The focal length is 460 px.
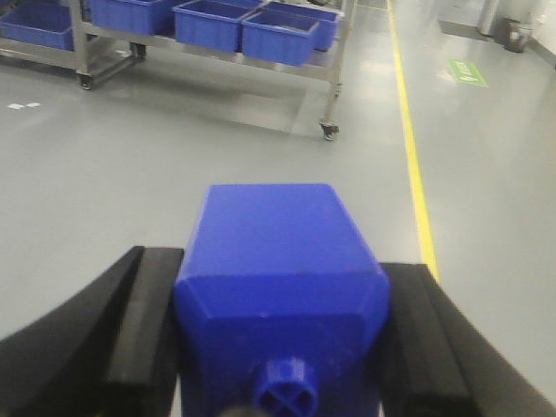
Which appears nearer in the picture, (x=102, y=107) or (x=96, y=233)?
(x=96, y=233)

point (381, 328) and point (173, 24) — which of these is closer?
point (381, 328)

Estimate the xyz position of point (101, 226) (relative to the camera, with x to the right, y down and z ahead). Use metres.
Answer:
(-0.631, 0.065, 1.660)

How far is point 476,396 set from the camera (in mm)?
70

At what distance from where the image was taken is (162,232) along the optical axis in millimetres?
1679

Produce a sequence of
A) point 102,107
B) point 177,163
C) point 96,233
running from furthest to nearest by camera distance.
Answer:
1. point 102,107
2. point 177,163
3. point 96,233

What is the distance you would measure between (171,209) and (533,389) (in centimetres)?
178.1

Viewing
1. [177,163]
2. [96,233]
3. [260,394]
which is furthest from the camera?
[177,163]

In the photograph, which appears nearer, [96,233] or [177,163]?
[96,233]

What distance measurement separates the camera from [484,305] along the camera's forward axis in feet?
5.256

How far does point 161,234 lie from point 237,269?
5.349 ft

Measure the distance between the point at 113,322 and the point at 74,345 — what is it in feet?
0.046

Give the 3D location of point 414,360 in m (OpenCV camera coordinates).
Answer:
(0.023, 0.025, 0.079)

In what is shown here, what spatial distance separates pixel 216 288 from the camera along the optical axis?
0.088 m

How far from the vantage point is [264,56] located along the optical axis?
235.7 centimetres

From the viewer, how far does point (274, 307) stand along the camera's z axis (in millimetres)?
85

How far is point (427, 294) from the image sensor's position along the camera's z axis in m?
0.096

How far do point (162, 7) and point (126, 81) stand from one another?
579 millimetres

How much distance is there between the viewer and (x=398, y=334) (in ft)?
0.281

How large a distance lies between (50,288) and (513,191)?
6.783 ft

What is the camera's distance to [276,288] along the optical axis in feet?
0.290

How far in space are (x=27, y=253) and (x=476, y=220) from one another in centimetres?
175.5

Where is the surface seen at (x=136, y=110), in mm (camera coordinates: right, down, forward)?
(-766, -533, 2485)
